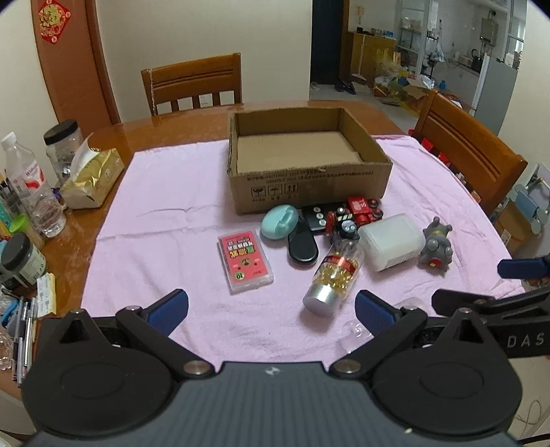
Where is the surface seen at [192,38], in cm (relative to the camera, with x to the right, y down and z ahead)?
(-63.4, -154.1, 154.8)

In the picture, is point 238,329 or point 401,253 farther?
point 401,253

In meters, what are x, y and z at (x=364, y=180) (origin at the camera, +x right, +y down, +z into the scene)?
(0.143, -0.078, 0.372)

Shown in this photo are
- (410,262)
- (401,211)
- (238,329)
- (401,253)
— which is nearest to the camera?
(238,329)

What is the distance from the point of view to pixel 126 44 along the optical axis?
1.43 m

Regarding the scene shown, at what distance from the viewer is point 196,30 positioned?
1.49m

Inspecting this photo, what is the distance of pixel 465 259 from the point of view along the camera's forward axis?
323 mm

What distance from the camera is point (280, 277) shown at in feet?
1.05

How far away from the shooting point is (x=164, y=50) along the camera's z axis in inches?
61.71

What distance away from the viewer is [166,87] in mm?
806

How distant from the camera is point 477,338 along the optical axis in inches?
2.51

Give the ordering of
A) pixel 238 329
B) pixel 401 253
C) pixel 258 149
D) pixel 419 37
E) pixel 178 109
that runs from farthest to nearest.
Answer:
pixel 419 37, pixel 178 109, pixel 258 149, pixel 401 253, pixel 238 329

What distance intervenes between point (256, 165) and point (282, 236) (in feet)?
0.56

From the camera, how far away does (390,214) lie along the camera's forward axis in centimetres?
39.6

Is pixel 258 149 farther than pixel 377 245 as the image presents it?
Yes

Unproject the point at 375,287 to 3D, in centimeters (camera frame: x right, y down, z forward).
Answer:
(13.4, 7.3, 30.8)

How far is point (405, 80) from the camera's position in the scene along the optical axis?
2.69 metres

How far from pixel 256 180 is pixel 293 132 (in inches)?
10.41

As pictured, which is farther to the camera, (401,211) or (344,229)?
(401,211)

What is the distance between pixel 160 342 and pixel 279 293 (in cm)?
24.5

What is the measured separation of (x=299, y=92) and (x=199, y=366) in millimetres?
2412

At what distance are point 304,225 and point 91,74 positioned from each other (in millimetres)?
2206

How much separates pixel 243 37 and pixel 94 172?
188.7 cm
